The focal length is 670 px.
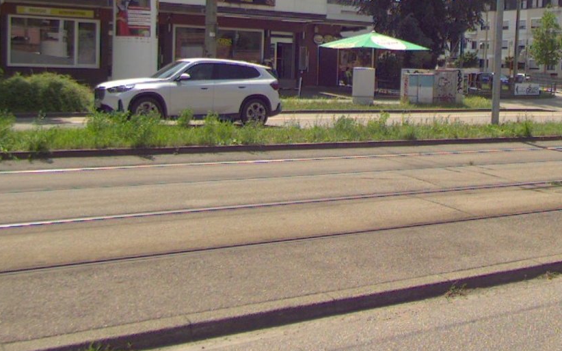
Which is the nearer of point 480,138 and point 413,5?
point 480,138

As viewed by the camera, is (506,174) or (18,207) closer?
(18,207)

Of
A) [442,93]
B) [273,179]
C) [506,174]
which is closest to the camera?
[273,179]

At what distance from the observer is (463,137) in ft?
44.9

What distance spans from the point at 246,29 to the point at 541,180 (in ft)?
97.4

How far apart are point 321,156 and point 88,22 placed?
940 inches

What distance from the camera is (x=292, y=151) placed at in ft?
37.1

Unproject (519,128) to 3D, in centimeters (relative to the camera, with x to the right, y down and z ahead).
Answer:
(535, -100, 1470)

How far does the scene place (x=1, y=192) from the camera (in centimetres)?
754

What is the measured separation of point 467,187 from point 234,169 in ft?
10.5

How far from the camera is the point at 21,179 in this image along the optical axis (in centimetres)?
827

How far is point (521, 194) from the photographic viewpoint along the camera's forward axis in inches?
320

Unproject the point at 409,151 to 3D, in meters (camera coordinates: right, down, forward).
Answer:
(2.22, -0.38, 11.50)

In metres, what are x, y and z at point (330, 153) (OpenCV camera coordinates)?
(0.84, -0.37, 11.32)

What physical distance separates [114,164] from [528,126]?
9.62m

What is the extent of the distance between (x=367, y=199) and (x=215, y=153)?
149 inches

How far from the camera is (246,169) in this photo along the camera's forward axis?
9454mm

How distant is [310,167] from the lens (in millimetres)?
9794

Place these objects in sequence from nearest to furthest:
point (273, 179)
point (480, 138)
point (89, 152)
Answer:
point (273, 179), point (89, 152), point (480, 138)

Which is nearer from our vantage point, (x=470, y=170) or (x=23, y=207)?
(x=23, y=207)

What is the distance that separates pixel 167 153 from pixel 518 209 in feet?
18.1

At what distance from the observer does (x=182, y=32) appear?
35602 mm

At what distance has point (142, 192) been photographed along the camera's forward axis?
7706mm
